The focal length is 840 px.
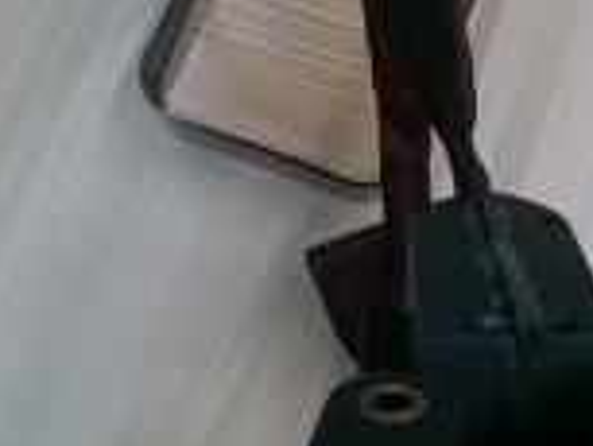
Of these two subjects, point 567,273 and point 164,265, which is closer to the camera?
point 567,273

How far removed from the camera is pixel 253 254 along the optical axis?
30.9cm

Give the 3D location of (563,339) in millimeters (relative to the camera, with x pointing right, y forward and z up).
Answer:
(26, 79, -11)

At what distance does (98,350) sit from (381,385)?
9.64 inches

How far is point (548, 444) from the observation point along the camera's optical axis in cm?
8.1

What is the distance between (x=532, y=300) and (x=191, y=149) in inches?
9.47

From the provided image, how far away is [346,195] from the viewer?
30.2 cm

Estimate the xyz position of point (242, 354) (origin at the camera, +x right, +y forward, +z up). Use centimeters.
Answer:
(-1.8, 30.3, -4.7)

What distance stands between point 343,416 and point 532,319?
0.079 ft

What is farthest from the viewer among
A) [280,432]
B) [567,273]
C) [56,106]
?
[56,106]

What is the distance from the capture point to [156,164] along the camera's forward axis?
31.6cm

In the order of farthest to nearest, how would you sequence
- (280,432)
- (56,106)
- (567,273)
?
(56,106) > (280,432) > (567,273)

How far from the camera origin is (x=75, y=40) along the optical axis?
1.068 ft

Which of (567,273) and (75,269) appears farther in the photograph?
(75,269)

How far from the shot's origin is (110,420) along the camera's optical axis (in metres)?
0.30

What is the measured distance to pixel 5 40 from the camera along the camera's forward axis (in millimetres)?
327

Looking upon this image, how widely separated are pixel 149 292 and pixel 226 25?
0.10 m

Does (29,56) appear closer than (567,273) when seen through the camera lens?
No

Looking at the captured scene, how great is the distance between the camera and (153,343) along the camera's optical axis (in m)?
0.30

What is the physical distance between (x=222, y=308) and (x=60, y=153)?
82mm

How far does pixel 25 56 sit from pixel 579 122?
0.685 ft

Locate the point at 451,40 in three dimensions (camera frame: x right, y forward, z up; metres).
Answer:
(0.024, 0.127, 0.028)

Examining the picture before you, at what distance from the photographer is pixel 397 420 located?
0.232 ft
